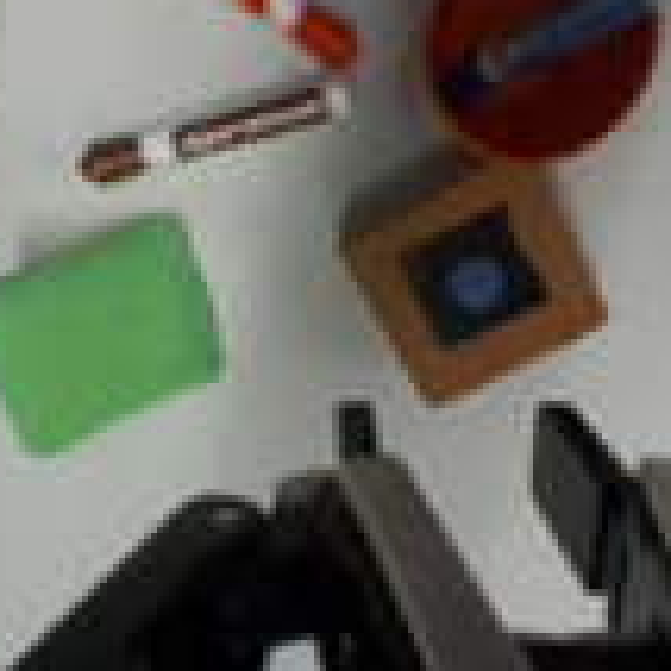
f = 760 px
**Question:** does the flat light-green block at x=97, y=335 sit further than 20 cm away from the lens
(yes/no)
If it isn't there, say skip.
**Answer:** Yes

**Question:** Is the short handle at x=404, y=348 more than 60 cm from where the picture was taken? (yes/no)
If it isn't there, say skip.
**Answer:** skip

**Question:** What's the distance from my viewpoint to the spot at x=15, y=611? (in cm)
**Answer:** Maybe 43.7 cm.

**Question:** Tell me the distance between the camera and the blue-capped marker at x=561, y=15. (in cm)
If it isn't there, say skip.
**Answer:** I'd estimate 26.7 cm.

